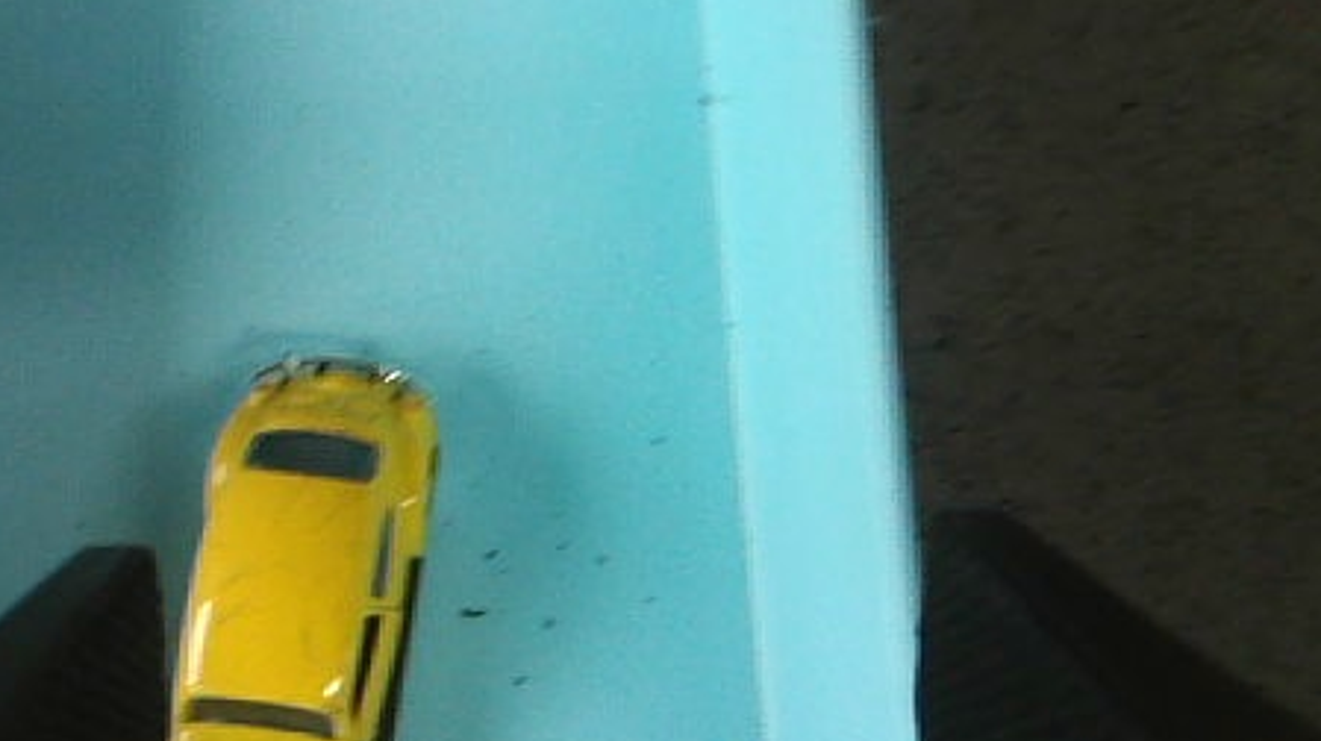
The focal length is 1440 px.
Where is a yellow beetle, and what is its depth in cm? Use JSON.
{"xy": [322, 477], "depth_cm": 29.1}
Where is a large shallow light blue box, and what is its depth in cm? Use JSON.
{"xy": [157, 4], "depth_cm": 35.0}
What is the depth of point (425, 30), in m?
0.348
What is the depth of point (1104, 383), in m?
0.332
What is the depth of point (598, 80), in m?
0.345
